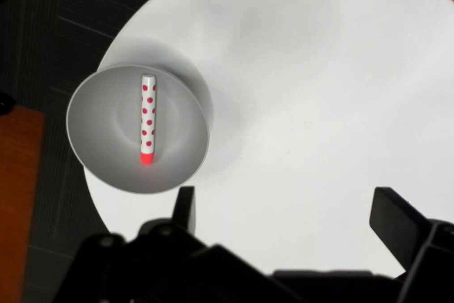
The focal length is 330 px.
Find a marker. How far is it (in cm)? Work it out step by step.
Position in the image: (147, 118)
Opposite edges: (147, 165), (149, 74)
Apparent size = √((149 − 147)² + (165 − 74)²) = 91 px
Real size ≈ 12.6 cm
Distance from the camera = focal length × real size / apparent size = 330 × 12.6 / 91 = 45.7 cm
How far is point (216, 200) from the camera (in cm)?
52.1
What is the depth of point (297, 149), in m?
0.477
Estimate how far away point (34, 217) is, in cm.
144.2
